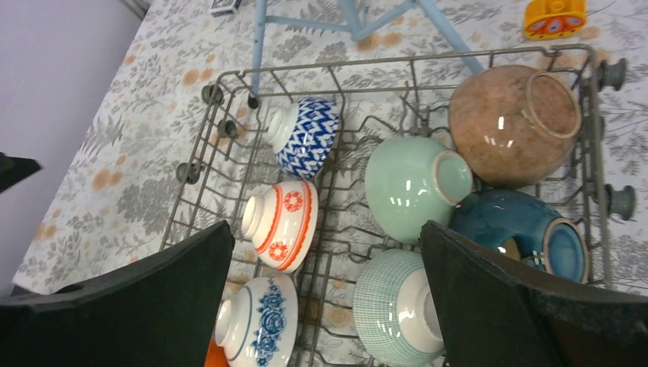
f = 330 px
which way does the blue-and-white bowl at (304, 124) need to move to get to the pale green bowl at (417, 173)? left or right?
right
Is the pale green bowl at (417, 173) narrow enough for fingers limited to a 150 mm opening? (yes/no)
yes
